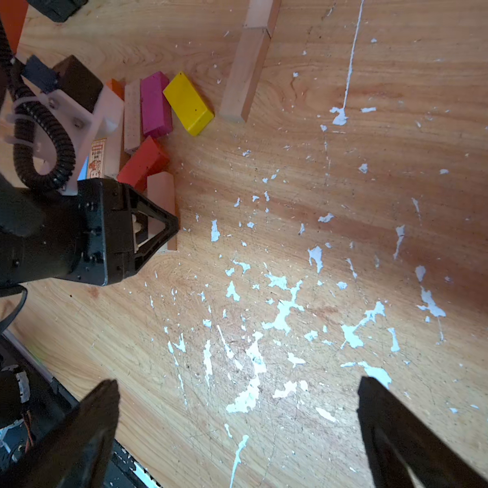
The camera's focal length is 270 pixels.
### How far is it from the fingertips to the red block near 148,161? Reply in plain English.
Straight-line range from the fingertips to the red block near 148,161: 0.251 metres.

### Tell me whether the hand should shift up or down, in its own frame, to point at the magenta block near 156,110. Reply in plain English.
To aim directly at the magenta block near 156,110, the end effector must shift, in its own frame, up.

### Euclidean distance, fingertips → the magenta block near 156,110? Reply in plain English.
Measured from the fingertips, the magenta block near 156,110 is 0.281 metres away.

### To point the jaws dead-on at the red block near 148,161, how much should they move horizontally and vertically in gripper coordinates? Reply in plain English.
To center the red block near 148,161 on the tool axis, the gripper moves 0.099 metres left and 0.026 metres up.

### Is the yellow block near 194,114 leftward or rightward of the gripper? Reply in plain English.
The yellow block near 194,114 lies to the gripper's left.

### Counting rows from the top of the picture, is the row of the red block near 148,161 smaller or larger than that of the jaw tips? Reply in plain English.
The row number is smaller for the red block near 148,161.

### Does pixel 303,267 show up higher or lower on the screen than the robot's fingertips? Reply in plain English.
Pixel 303,267 is higher in the photo.

